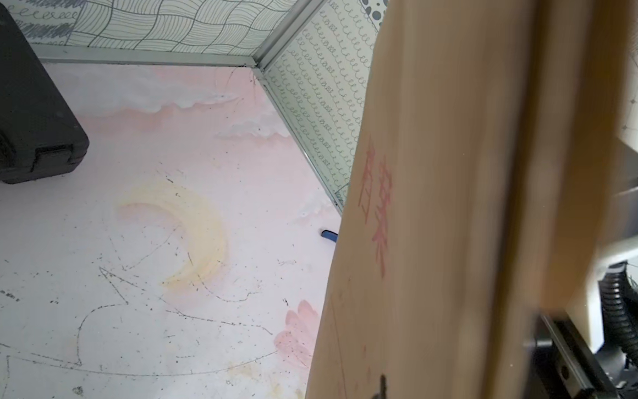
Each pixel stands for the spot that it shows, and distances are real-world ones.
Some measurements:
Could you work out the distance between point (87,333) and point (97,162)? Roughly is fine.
About 21 cm.
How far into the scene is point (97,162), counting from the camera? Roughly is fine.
About 55 cm.
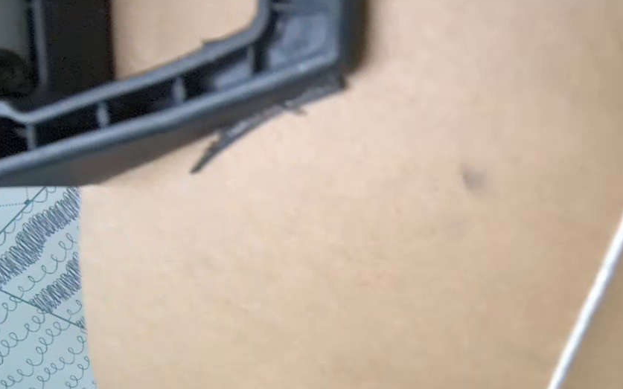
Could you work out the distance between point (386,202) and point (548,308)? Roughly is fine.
About 3 cm.
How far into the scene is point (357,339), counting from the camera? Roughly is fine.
About 9 cm.
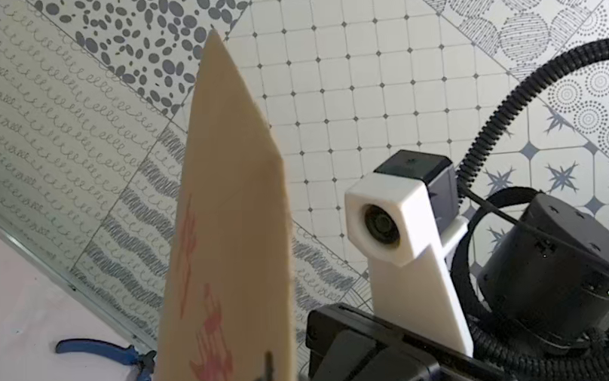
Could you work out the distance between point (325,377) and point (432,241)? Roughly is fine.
About 7 cm.
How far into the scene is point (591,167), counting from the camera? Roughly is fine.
About 70 cm.
